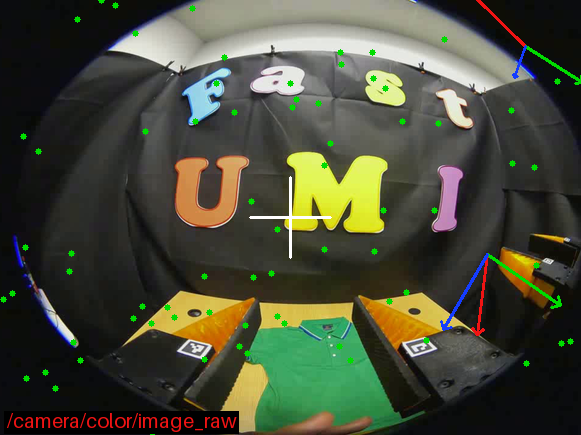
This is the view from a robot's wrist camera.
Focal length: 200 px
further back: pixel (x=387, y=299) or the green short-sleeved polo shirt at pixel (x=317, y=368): pixel (x=387, y=299)
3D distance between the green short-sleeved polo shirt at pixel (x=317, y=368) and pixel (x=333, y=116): 0.888 metres
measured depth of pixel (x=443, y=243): 0.580 metres
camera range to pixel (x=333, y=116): 0.606 metres
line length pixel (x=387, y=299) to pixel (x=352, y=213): 0.423 metres
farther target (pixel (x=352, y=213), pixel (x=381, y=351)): pixel (x=352, y=213)
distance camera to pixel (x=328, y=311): 0.610 metres
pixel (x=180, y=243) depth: 0.650 metres
